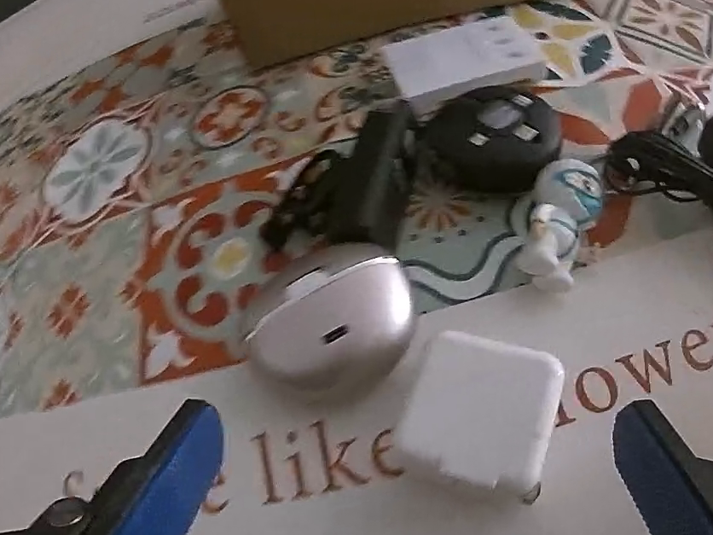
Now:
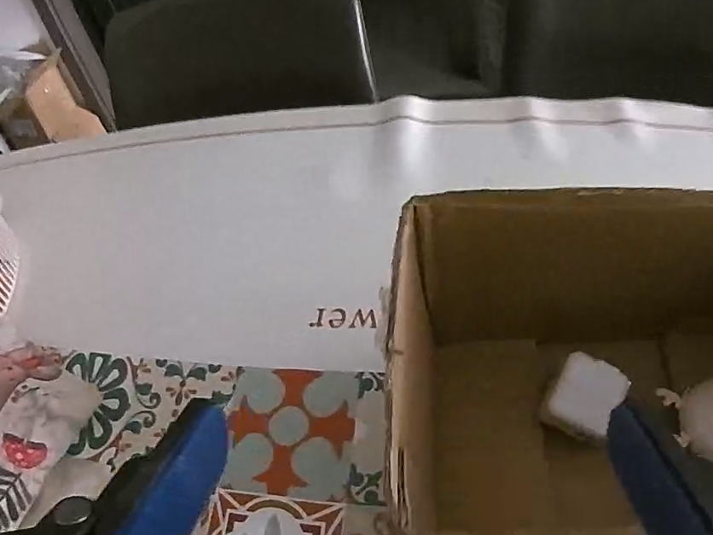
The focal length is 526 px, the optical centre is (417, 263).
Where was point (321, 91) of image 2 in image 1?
out of view
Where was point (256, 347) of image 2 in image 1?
[97, 52]
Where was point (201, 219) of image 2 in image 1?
[57, 23]
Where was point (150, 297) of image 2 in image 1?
[15, 77]
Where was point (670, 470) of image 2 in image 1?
on the gripper
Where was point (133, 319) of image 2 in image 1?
[1, 94]
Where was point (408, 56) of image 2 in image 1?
hidden
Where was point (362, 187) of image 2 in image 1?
out of view
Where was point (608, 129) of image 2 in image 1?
out of view
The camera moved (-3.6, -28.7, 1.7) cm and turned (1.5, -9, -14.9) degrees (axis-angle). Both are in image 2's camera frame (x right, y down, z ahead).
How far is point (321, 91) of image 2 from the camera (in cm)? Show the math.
In image 1: out of view, so can't triangulate
Depth by eye ~ 56.8 cm
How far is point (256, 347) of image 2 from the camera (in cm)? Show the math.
In image 1: (97, 52)
Lens distortion: too large to triangulate
Depth by eye ~ 37.8 cm
